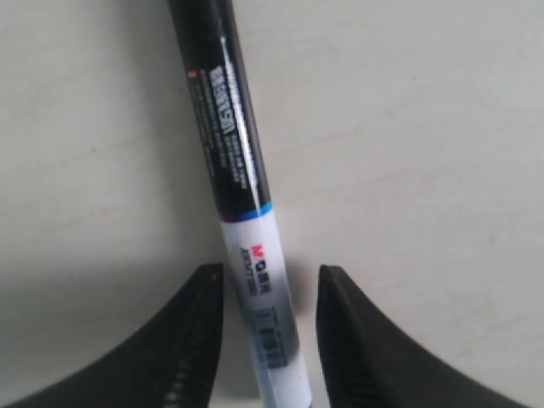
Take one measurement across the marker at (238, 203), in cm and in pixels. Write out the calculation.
True span ≈ 1.4 cm
Edges: (217, 209), (270, 196)
Span in the image = √((270 − 217)² + (209 − 196)²) = 55 px
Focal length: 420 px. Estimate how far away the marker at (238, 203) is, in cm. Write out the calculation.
Depth = focal length × true span / span in the image = 420 × 1.4 / 55 = 10.7 cm
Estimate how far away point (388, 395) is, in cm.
6.7
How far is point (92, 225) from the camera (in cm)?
11.9
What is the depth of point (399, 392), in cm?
6.4
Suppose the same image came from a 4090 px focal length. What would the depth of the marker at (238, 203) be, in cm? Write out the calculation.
Depth = focal length × true span / span in the image = 4090 × 1.4 / 55 = 104.1 cm
